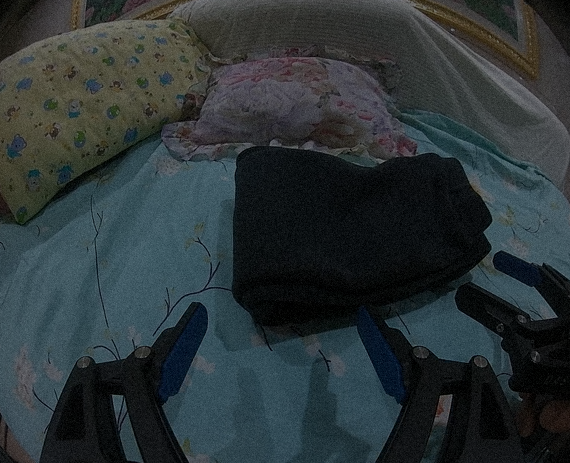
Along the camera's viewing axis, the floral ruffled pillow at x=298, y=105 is 35 cm out.
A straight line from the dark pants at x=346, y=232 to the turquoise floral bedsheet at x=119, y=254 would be 22 cm long.
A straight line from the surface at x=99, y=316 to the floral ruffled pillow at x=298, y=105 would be 40 cm long.
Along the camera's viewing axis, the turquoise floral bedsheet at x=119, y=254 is 19 cm out.
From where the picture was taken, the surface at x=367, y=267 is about 15 cm away.
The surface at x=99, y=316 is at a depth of 14 cm.
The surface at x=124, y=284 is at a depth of 17 cm.
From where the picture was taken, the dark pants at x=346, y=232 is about 16 cm away.
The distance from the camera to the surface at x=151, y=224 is 23 cm.
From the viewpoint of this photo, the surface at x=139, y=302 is 16 cm away.
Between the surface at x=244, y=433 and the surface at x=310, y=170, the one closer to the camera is the surface at x=244, y=433.
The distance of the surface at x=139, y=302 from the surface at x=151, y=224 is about 10 cm.
